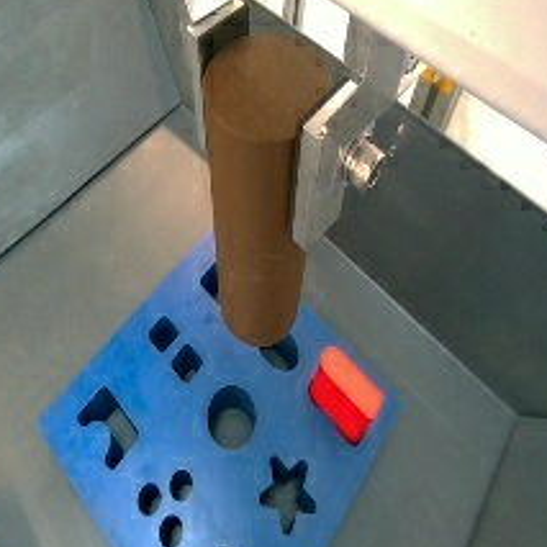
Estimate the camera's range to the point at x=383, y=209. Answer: 41.9 centimeters.
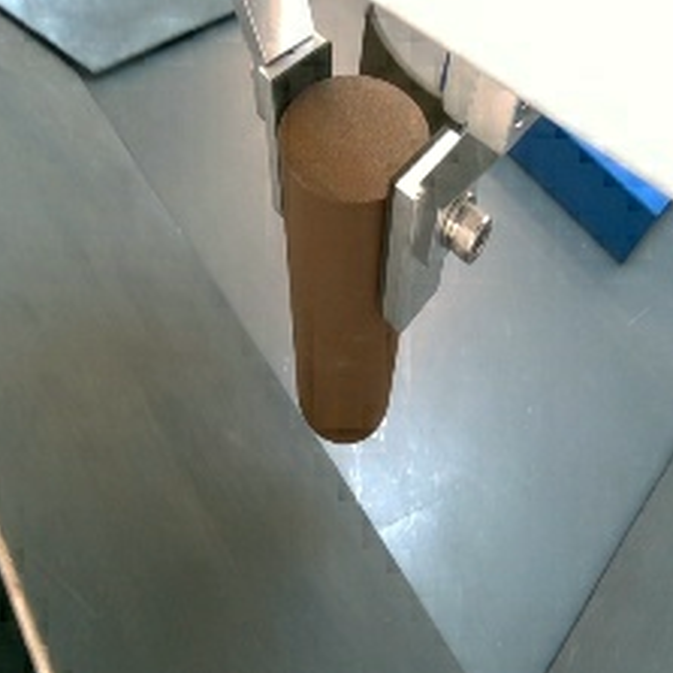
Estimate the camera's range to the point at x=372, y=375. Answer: 16.1 centimeters.
